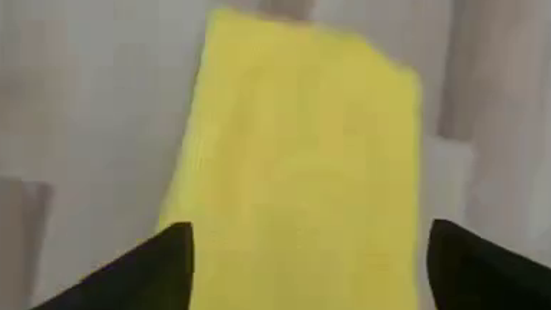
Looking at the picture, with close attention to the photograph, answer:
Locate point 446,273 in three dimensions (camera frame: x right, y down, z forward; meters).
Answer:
(0.035, 0.024, 0.095)

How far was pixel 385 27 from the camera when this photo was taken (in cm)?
21.3

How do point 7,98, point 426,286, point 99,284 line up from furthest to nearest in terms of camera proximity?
point 426,286
point 7,98
point 99,284

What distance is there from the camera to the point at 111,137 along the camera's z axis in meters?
0.182

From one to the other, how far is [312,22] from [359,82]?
0.110 feet

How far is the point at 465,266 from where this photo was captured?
88mm

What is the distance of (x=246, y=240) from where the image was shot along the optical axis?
0.622ft

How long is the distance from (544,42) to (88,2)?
0.216 meters

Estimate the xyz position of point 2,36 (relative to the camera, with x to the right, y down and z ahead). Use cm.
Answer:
(-10.3, -4.4, 17.4)

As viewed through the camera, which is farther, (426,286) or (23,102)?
(426,286)

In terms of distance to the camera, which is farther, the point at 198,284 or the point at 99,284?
the point at 198,284

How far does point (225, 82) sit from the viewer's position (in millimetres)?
193

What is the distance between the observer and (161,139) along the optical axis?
0.187 meters

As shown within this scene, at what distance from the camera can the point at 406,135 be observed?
0.697 ft

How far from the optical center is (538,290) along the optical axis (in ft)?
0.232

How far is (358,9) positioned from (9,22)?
143mm

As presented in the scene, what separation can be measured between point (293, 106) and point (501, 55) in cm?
11.1

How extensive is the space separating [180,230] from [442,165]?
0.515 ft

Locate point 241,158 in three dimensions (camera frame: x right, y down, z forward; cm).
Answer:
(-1.4, 0.2, 19.2)

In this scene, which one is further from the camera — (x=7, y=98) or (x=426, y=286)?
(x=426, y=286)

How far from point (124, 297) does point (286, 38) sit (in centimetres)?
15.4

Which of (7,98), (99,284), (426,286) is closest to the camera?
(99,284)

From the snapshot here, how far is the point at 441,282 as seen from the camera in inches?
3.84
